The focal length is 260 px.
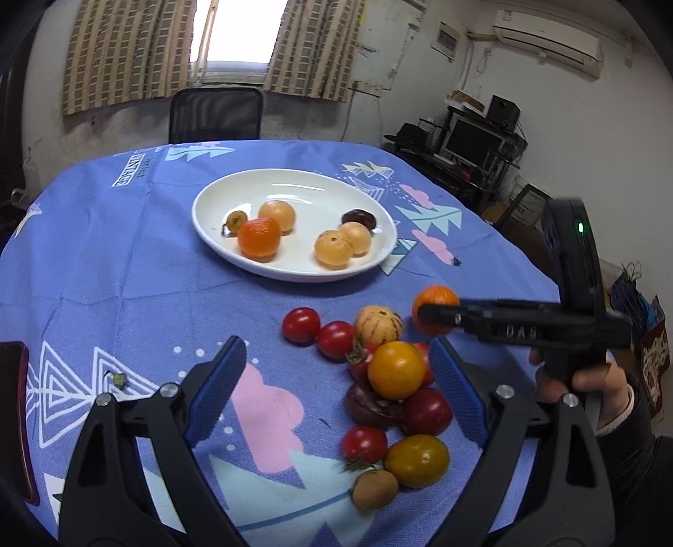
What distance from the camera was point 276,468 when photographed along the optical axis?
0.12 m

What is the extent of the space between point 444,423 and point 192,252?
0.28 m

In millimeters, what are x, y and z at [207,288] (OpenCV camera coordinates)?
(-121, 21, 221)

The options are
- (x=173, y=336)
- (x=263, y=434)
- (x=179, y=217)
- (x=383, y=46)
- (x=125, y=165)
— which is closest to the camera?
(x=263, y=434)

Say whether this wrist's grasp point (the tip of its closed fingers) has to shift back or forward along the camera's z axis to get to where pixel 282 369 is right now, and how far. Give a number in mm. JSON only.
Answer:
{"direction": "forward", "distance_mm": 54}

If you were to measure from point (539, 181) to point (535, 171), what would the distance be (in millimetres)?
68

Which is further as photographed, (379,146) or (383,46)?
(379,146)

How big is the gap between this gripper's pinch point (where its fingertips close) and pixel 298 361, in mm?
80

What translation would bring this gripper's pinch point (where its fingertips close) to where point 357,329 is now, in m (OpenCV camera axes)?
(0.017, 0.015, 0.072)

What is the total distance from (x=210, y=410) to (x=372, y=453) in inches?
4.20

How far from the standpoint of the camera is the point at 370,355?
7.14 inches

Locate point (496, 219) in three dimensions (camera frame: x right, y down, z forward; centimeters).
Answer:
(93.8, -27.8, 129.0)

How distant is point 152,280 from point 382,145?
175.7cm

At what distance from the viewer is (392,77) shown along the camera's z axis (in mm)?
1332

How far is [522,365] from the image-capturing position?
0.23 m

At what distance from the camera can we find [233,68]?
3.087 ft

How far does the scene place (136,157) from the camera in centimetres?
40.9

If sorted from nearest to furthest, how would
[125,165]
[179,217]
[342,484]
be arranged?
1. [342,484]
2. [179,217]
3. [125,165]

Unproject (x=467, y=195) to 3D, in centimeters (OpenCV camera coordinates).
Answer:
(72.9, -39.9, 126.5)

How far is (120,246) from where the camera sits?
0.22 meters

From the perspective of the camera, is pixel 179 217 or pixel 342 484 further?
pixel 179 217

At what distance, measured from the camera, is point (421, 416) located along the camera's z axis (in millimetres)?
143

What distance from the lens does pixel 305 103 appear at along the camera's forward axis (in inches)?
49.39

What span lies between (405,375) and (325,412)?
6.7 centimetres

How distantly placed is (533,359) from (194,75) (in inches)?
57.47

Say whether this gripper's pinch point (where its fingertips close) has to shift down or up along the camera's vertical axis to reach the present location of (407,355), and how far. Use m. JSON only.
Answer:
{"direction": "down", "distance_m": 0.020}

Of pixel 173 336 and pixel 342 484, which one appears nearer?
pixel 342 484
